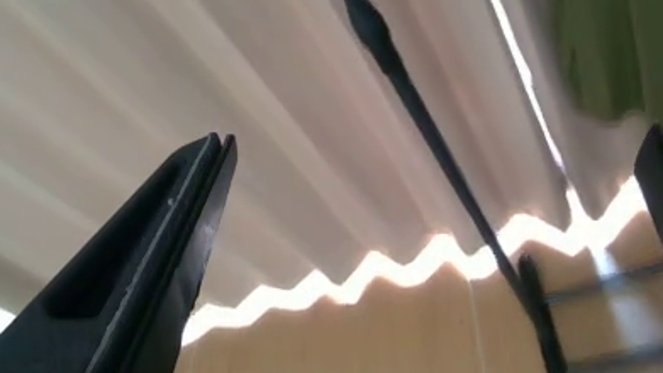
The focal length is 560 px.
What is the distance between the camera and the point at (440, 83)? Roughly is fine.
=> Maybe 92 cm.
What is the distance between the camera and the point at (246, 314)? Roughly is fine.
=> Maybe 159 cm.
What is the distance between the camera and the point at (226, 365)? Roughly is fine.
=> Maybe 154 cm.
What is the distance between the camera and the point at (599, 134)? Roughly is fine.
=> Maybe 98 cm.
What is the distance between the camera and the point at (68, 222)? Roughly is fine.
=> Maybe 128 cm.
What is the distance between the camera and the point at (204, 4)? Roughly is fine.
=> Maybe 84 cm.
